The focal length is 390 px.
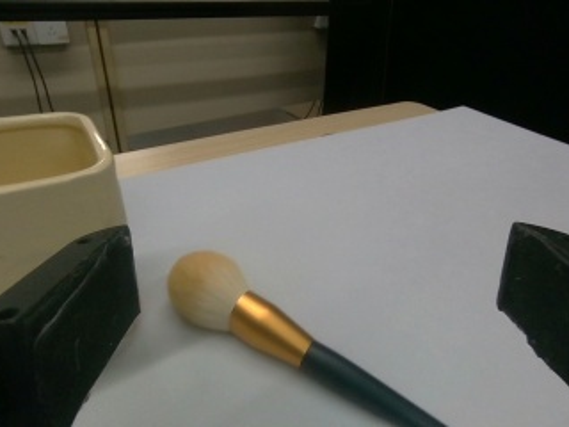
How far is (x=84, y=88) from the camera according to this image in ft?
4.271

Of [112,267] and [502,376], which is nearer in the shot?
[112,267]

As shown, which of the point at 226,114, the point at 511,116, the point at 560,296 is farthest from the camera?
the point at 226,114

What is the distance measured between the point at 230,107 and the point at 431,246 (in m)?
1.526

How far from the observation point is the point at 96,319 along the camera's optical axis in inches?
2.90

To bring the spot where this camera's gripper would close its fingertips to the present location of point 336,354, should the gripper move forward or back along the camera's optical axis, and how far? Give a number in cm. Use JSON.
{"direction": "forward", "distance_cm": 8.9}

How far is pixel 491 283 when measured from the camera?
280 millimetres

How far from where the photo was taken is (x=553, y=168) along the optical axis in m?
0.451

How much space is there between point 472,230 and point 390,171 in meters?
0.113

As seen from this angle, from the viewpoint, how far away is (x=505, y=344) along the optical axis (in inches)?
9.27

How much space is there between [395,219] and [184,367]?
21.7 cm

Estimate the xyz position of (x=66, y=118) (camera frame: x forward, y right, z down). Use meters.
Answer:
(0.206, -0.118, -0.052)

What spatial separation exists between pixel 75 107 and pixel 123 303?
4.798ft

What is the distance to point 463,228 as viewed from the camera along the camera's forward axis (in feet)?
1.103

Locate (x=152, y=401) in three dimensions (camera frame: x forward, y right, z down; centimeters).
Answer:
(19.1, -6.6, 9.4)

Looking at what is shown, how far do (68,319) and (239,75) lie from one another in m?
1.707

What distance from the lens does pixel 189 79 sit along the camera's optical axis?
153.1cm

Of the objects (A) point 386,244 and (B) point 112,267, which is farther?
(A) point 386,244

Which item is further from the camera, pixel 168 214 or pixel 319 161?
pixel 319 161

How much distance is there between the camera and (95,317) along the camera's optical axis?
0.073 metres

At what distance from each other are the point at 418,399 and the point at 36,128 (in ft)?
0.815

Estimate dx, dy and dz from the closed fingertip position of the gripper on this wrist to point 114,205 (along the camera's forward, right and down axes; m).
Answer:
(0.061, -0.086, -0.011)

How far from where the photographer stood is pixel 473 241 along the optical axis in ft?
1.057

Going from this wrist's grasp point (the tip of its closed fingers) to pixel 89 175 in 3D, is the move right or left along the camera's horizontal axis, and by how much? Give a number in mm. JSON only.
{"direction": "left", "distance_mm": 88}

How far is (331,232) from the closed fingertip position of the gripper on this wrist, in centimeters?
20.9

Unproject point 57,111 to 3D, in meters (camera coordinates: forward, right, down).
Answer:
(1.283, -0.765, -0.345)

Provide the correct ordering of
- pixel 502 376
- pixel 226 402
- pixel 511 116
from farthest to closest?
pixel 511 116 → pixel 502 376 → pixel 226 402
